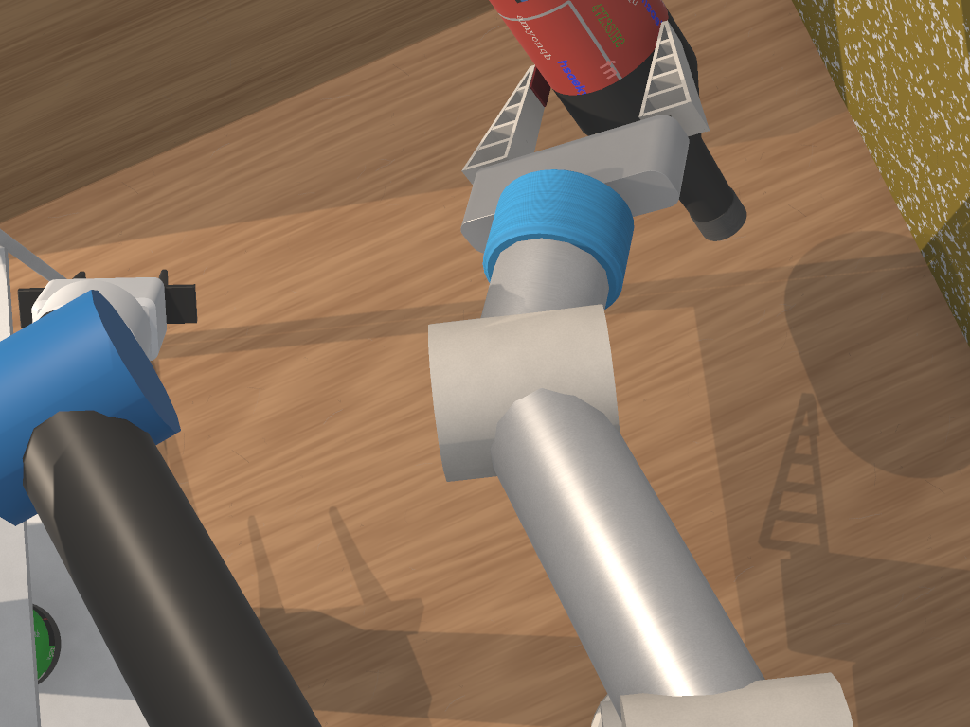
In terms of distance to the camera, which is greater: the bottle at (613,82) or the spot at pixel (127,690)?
spot at pixel (127,690)
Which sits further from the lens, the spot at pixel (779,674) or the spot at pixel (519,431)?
spot at pixel (779,674)
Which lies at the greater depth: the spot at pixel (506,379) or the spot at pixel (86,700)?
spot at pixel (86,700)
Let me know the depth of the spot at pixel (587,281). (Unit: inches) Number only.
29.0
